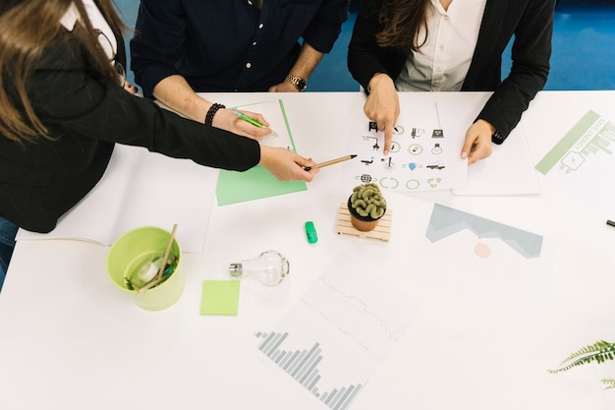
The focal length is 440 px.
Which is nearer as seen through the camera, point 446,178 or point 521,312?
point 521,312

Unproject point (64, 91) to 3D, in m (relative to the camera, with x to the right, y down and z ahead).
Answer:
(-0.39, -0.18, 0.71)

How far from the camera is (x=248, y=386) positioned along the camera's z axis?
0.78m

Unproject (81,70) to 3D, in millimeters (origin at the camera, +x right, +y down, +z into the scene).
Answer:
(-370, -220, 721)

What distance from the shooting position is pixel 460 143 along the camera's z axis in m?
1.09

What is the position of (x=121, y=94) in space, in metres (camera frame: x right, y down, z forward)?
(-0.33, -0.20, 0.79)

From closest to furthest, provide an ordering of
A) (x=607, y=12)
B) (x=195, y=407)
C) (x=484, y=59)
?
1. (x=195, y=407)
2. (x=484, y=59)
3. (x=607, y=12)

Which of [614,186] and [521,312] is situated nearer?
[521,312]

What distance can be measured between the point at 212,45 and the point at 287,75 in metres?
0.31

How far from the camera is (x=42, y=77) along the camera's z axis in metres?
0.68

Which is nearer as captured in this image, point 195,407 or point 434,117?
point 195,407

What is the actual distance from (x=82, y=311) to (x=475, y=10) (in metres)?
1.17

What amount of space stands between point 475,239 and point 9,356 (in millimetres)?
937

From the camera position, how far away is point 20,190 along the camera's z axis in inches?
34.4

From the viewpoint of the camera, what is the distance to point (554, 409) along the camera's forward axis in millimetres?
773

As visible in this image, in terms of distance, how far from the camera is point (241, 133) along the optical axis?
42.6 inches

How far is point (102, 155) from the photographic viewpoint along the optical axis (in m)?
0.99

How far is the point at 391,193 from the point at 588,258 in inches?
16.9

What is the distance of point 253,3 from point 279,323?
84 cm

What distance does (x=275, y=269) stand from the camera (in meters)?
0.89

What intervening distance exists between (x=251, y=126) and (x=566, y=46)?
6.78ft

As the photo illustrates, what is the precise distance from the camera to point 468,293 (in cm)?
89

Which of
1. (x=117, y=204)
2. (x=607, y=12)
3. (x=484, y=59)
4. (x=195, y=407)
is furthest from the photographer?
(x=607, y=12)
